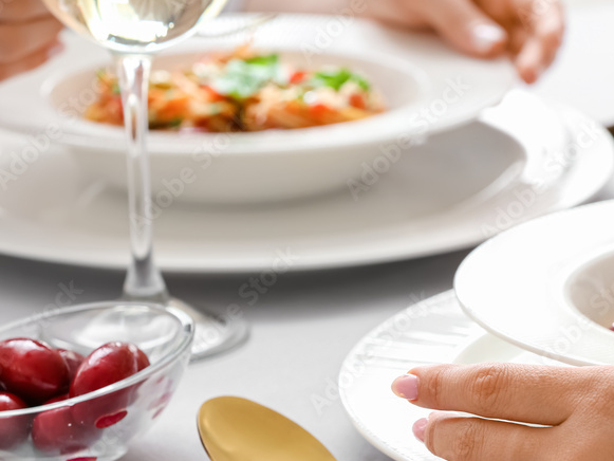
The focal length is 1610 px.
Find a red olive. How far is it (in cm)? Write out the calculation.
Location: (100, 377)
Endpoints: (88, 425), (121, 342)
Span in pixels = √((121 - 88)² + (425 - 342)²) = 89 px
Physical span ≈ 3.6 cm
Depth = focal length · physical span / span in pixels = 1610 · 3.6 / 89 = 65.1 cm
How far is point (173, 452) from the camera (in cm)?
68.1
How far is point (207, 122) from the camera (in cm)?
101.4
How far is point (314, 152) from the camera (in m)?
0.906
